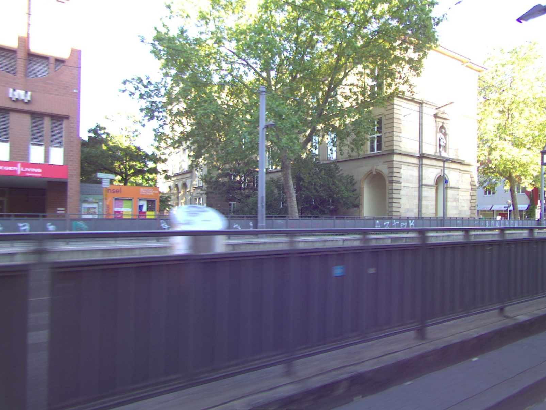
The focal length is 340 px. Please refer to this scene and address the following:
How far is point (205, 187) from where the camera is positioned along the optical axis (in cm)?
3515

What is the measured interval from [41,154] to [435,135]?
30195mm

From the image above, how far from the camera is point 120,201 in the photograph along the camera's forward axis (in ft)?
76.0

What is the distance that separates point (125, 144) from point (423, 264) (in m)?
27.8

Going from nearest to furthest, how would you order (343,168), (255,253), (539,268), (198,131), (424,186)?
(539,268) → (255,253) → (198,131) → (424,186) → (343,168)

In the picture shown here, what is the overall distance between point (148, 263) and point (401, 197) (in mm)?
24347

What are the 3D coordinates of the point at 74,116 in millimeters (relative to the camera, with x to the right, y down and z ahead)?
(-11039, -4730, 18635)

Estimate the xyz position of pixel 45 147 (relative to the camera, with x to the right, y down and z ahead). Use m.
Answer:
(-12.38, -3.02, 18.16)

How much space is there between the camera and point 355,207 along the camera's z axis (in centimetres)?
3088

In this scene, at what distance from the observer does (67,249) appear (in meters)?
8.85

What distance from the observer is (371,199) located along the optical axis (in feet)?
103

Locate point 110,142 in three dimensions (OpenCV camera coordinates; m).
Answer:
(-12.83, -4.71, 26.47)

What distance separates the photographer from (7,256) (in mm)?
8182

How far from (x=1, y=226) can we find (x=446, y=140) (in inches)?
1298

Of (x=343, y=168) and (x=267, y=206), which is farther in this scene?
(x=343, y=168)

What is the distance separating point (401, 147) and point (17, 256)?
2723 cm

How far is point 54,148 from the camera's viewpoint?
18581mm

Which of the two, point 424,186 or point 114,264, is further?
point 424,186

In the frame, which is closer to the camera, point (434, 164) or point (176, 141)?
point (176, 141)

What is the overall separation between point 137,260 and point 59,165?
1287 centimetres

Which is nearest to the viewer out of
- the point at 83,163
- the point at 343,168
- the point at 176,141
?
the point at 176,141

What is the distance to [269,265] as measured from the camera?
8.38m

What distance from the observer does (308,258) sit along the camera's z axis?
389 inches
